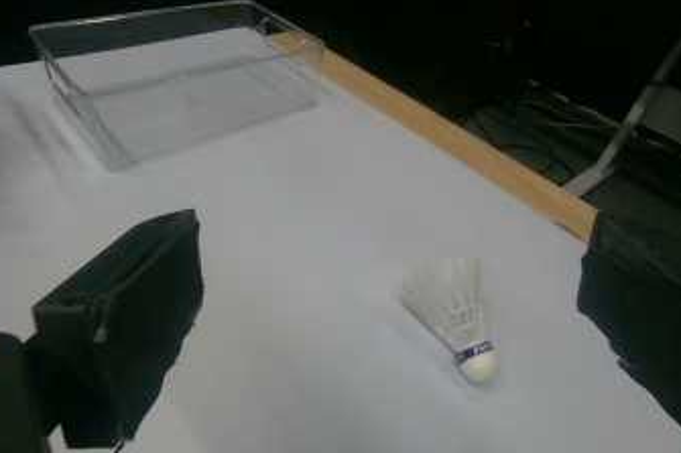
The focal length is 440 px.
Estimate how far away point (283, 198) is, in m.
0.41
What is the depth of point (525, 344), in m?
0.33
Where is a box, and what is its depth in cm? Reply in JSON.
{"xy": [175, 86], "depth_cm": 39.6}
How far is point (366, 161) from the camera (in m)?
0.47
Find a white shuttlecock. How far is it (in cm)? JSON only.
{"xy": [442, 291], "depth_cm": 29.9}
